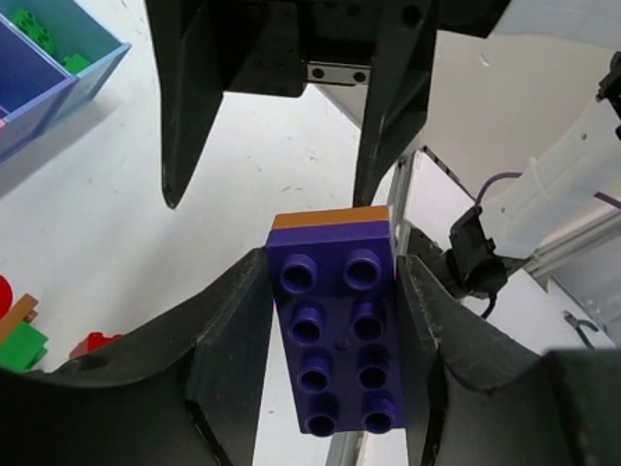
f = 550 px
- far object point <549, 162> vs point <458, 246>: Point <458, 246>
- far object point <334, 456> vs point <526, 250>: Point <526, 250>
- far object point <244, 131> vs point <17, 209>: Point <244, 131>
